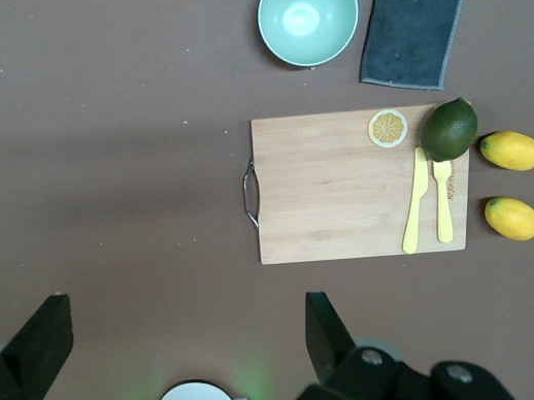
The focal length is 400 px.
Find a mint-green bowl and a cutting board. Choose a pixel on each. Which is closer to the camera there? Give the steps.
Mint-green bowl: pixel (308, 3), depth ≈ 56.3 cm
Cutting board: pixel (335, 191), depth ≈ 62.3 cm
Compare the depths: 56.3 < 62.3
Answer: mint-green bowl
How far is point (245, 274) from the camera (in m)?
0.66
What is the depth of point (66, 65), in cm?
60.1
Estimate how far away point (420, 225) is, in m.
0.63
